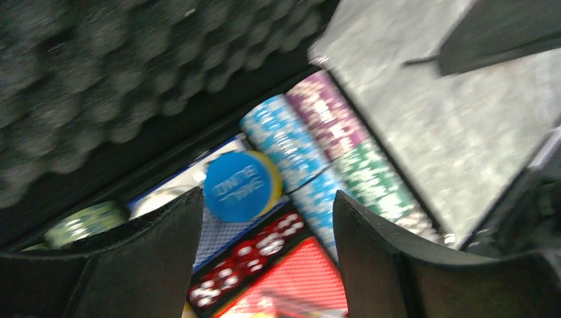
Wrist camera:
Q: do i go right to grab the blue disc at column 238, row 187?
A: Nope.
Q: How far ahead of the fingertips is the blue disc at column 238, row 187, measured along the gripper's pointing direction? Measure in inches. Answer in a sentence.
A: The remaining forward travel before the fingers are even with the blue disc at column 238, row 187 is 1.3in.
